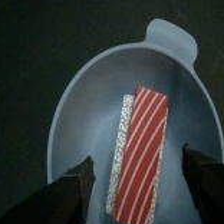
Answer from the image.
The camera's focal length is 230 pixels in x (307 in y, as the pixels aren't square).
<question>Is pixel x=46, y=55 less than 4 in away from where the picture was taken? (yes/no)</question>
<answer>no</answer>
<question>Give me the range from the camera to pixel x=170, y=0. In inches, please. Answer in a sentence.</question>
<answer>The range from the camera to pixel x=170, y=0 is 8.5 in.</answer>
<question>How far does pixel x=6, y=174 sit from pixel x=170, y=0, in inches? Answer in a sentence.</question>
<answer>The 3D distance between pixel x=170, y=0 and pixel x=6, y=174 comes to 7.3 in.</answer>
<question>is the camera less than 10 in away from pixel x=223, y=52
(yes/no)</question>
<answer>yes</answer>
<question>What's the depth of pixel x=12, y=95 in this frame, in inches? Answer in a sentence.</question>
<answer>Along the camera's viewing axis, pixel x=12, y=95 is 7.9 in out.</answer>
